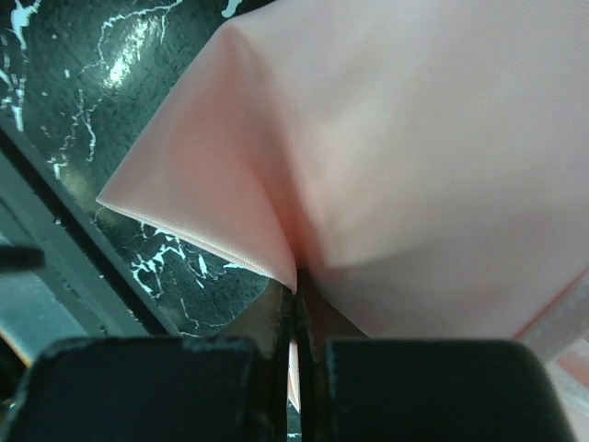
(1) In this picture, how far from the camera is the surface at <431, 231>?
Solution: Approximately 106 millimetres.
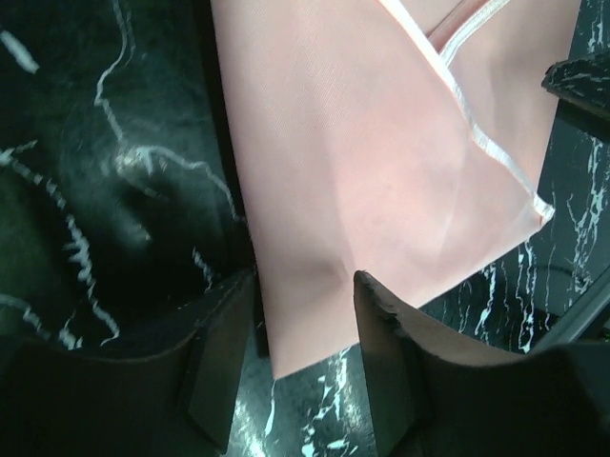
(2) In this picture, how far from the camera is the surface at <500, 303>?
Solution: Approximately 285 millimetres.
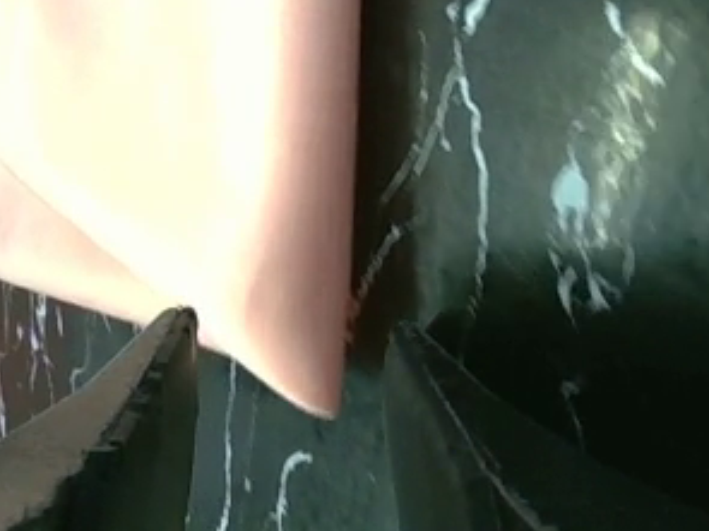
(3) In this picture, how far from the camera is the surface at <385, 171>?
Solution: Approximately 151 millimetres.
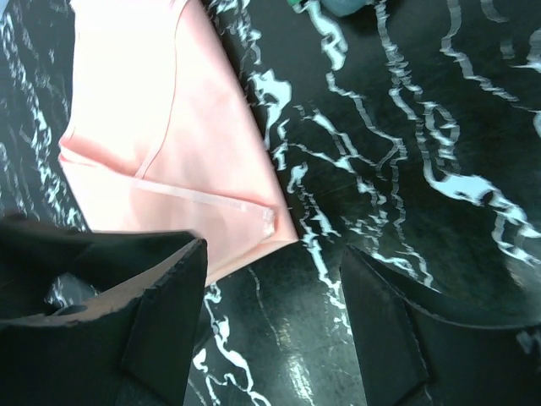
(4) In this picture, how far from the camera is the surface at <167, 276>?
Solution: Approximately 101 millimetres.
